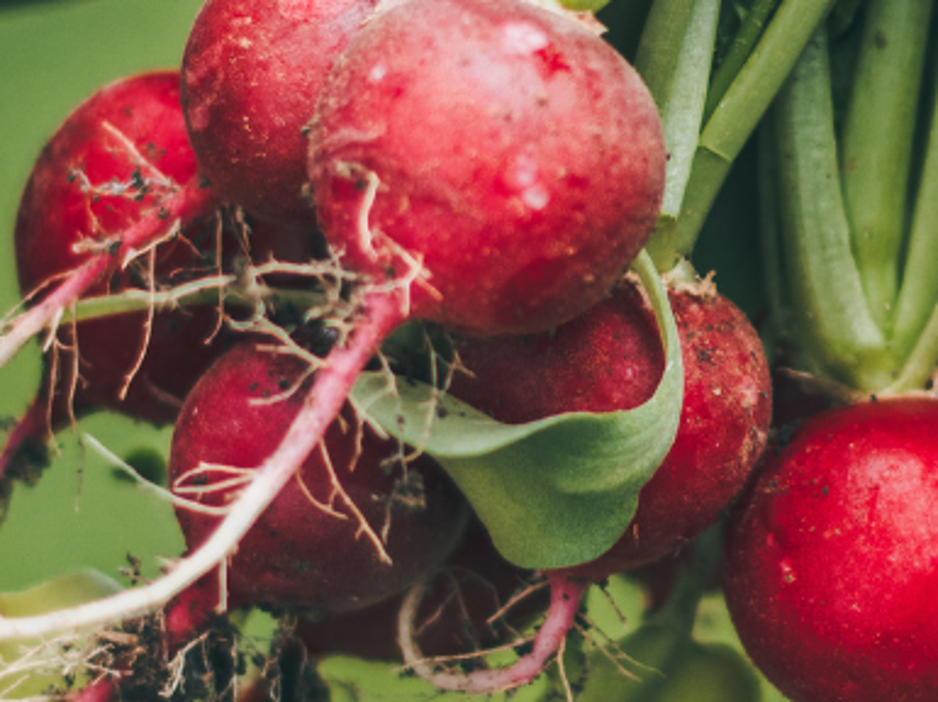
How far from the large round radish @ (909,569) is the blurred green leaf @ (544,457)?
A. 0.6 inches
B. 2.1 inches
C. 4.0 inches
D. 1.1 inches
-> B
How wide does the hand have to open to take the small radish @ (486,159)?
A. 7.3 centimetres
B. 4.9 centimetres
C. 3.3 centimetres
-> C
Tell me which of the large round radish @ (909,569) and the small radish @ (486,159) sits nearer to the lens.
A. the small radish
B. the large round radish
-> A
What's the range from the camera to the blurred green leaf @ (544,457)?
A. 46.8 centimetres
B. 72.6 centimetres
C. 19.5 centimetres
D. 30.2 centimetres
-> C
